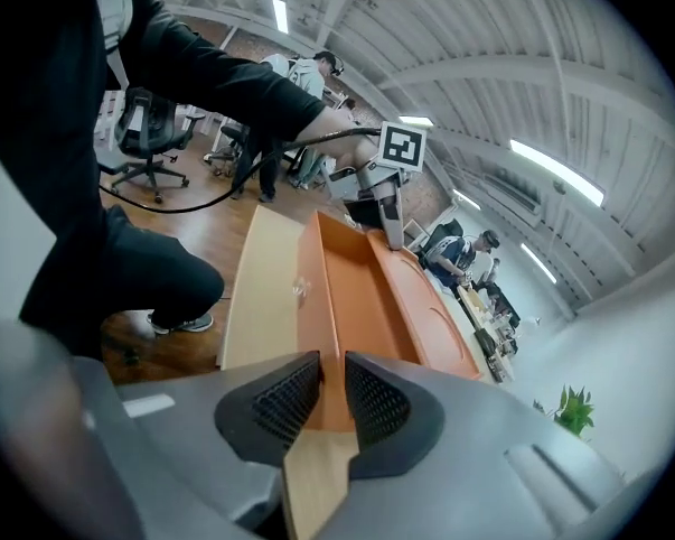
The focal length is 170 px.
From the camera, how far is the spot at 293,350 (inches)? Reply in plain English.
It's 5.4 inches away.
Which is nearer in depth, the spot at 247,148 or the spot at 444,234? Reply in plain English.
The spot at 247,148 is closer.
At what distance from the camera does the spot at 479,320 appear (inches)? Reply in plain English.
I'd estimate 40.2 inches.
Distance from the spot at 354,298 to the spot at 293,350 (inches)? Reply in plain English.
Around 3.8 inches, point to point.
